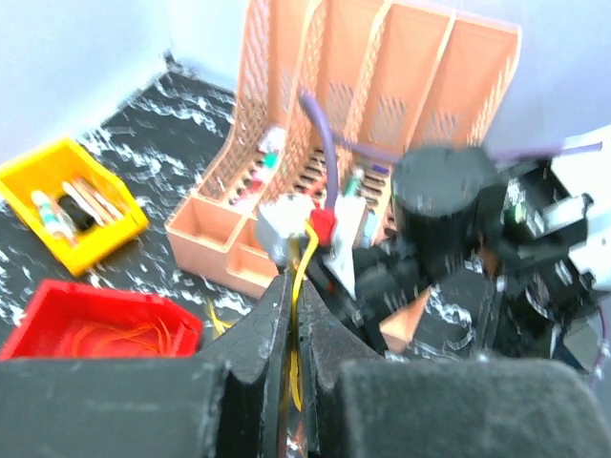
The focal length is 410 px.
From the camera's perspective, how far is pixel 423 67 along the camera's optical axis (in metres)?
0.567

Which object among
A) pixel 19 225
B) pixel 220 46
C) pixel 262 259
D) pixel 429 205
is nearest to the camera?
pixel 429 205

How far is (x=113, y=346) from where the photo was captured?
496 mm

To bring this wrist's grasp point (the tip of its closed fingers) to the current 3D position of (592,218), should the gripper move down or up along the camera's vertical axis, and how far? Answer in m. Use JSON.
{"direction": "up", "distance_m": 0.027}

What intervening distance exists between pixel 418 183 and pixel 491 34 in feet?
1.152

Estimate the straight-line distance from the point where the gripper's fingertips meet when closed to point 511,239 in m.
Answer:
0.230

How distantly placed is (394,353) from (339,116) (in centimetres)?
38.7

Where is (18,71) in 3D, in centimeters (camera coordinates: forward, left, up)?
(59.2, 42.0, 23.1)

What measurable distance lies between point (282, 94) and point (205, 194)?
229mm

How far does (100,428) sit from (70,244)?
62.6cm

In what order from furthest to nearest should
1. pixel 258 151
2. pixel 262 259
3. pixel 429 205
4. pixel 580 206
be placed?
pixel 258 151
pixel 262 259
pixel 580 206
pixel 429 205

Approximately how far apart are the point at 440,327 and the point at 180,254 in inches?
14.20

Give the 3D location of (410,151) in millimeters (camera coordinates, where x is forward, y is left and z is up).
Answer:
(282, -71, 53)

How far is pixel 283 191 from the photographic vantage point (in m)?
0.661

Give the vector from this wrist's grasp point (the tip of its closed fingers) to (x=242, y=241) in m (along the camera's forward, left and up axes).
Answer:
(0.388, 0.077, 0.002)

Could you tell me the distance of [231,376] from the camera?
0.038 meters

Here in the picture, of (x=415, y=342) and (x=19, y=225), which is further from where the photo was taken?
(x=19, y=225)

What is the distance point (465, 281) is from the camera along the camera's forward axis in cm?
60.4

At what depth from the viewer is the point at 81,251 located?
527mm

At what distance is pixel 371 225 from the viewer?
618 millimetres

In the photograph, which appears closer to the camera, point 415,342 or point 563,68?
point 415,342

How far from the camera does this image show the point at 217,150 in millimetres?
722

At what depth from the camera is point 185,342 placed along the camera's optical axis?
1.548 feet

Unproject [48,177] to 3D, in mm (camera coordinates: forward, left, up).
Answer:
(605, 384, 76)

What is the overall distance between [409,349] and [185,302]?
298 mm

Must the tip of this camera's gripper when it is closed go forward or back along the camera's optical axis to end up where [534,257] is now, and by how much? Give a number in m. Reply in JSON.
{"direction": "forward", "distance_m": 0.160}

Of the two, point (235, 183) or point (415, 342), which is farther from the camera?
point (235, 183)
